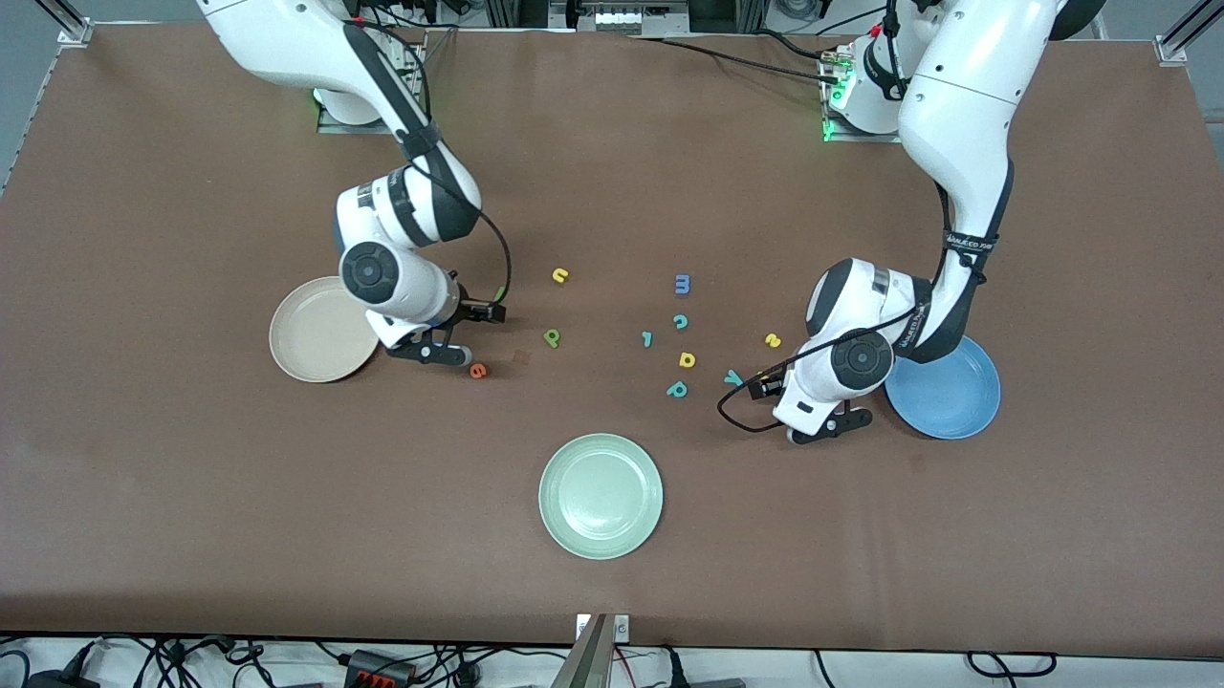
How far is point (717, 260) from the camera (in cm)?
117.5
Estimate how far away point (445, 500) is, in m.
1.03
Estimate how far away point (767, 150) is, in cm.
124.7
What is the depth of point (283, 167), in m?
1.24
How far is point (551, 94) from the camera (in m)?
1.28
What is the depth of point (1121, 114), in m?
1.28
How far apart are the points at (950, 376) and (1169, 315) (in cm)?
43.9
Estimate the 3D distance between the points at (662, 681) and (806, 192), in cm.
90.5
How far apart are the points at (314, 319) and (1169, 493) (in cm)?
148.8
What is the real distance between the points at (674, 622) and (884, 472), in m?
0.42
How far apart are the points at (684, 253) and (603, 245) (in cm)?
15.3
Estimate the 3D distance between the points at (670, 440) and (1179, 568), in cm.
83.0
